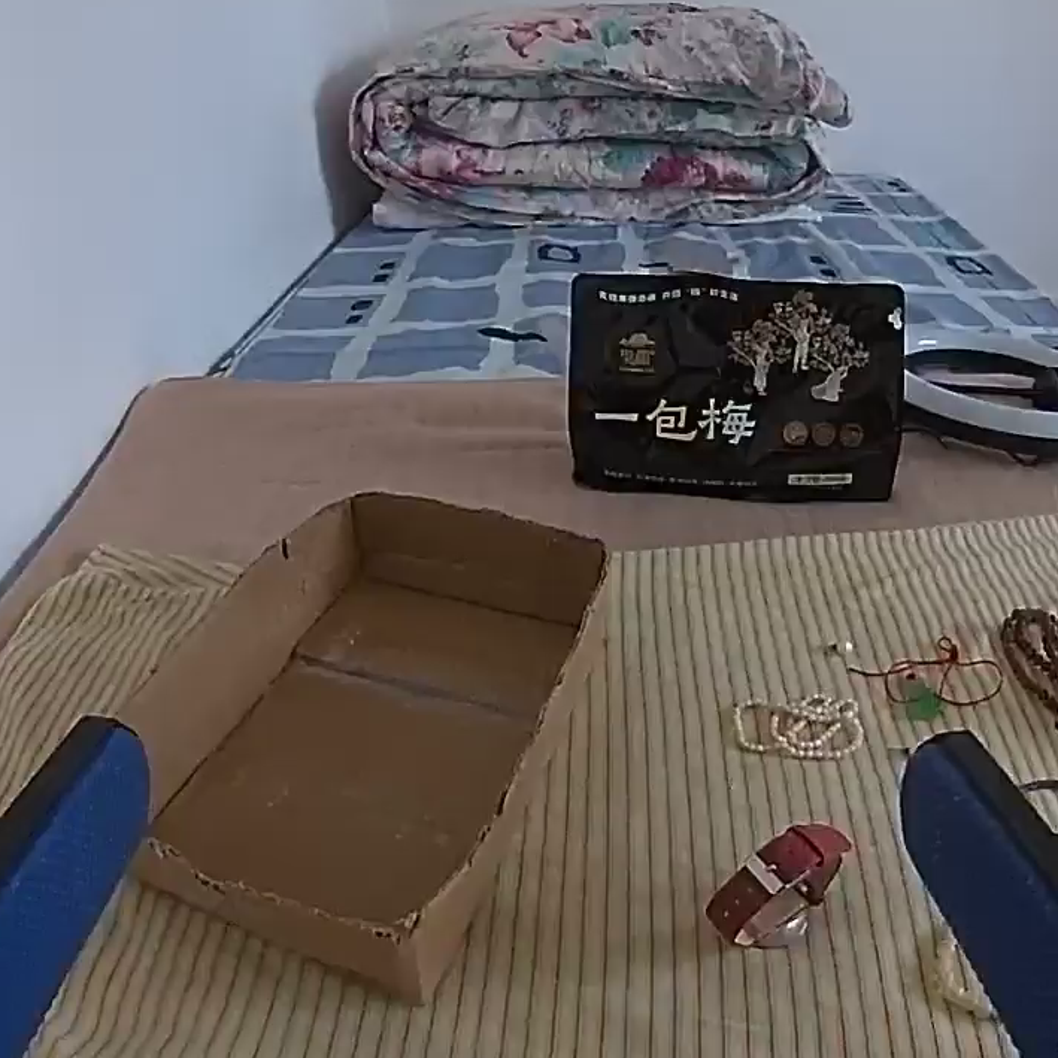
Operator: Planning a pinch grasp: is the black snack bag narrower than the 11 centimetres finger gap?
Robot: No.
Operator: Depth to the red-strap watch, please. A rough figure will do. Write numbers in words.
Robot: Thirty-one centimetres.
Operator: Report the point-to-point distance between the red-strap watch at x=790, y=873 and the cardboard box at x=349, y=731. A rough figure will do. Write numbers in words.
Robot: Twenty-three centimetres.
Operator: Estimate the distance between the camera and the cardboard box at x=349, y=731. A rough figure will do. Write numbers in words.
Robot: Forty-five centimetres.
